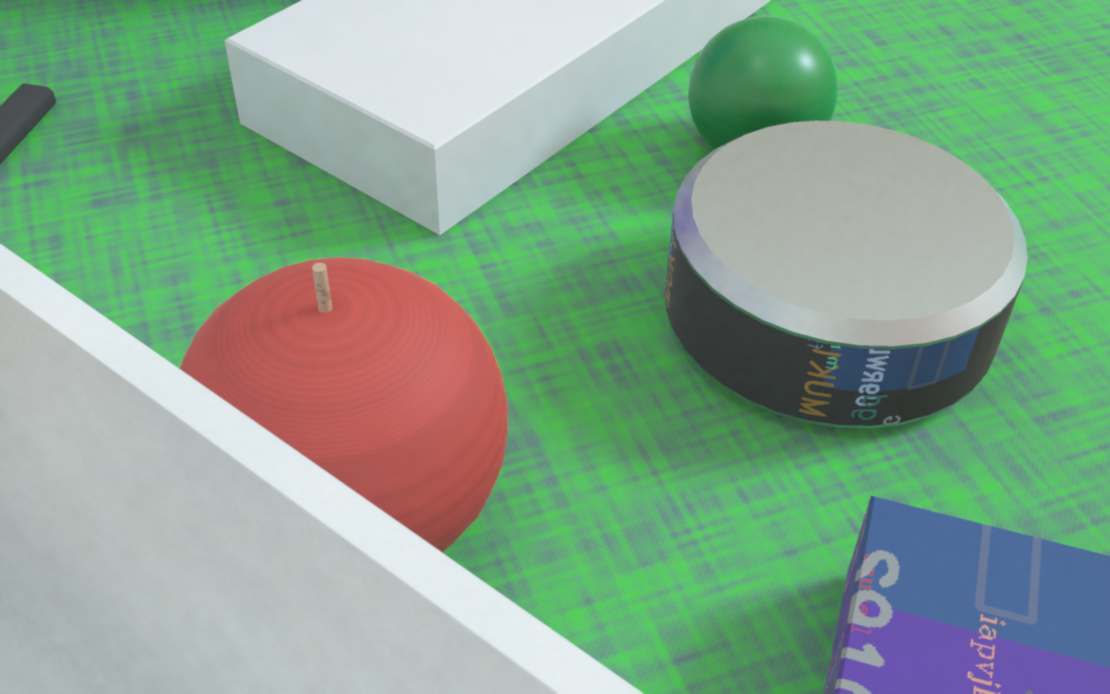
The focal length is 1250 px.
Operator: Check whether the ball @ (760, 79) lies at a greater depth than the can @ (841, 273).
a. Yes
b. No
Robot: a
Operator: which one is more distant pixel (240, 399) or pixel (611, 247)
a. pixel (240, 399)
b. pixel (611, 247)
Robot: b
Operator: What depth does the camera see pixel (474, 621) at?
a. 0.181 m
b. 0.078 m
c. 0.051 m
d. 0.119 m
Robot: d
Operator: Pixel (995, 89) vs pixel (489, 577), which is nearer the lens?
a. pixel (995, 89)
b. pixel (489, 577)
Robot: b
